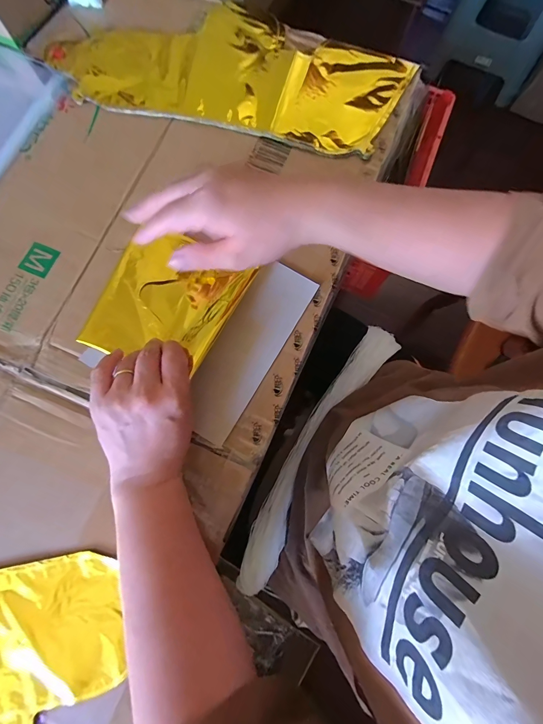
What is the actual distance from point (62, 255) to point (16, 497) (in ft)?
0.793

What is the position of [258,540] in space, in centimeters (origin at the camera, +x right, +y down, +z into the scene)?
(-1.8, 24.4, 44.6)

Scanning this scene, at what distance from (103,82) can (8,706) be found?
62.4 centimetres

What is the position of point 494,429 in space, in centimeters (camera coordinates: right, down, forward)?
(14.2, 4.3, 20.8)

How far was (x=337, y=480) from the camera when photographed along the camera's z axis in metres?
0.327

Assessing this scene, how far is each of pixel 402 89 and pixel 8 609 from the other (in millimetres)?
671

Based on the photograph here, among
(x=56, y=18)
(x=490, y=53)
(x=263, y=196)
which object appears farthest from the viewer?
(x=490, y=53)

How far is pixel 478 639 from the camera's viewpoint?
150 mm

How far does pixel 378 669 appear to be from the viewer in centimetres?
18.7

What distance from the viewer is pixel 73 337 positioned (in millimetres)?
326

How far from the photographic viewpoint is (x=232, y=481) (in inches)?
12.22

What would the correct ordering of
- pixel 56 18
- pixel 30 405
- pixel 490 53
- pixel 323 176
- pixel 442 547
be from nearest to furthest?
pixel 442 547, pixel 30 405, pixel 323 176, pixel 56 18, pixel 490 53

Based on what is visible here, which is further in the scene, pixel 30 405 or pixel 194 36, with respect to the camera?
pixel 194 36

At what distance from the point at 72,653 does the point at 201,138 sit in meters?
0.520

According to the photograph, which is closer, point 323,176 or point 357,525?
point 357,525

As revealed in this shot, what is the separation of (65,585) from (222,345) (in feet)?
0.871

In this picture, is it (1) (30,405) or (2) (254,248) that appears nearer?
(2) (254,248)

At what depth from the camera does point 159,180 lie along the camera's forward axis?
0.359 meters

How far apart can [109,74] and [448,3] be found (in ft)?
6.181

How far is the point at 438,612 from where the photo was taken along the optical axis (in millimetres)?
166

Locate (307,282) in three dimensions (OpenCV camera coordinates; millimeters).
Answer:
(37, -83, 341)

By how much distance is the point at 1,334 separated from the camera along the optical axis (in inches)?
12.92

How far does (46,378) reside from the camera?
1.050 feet
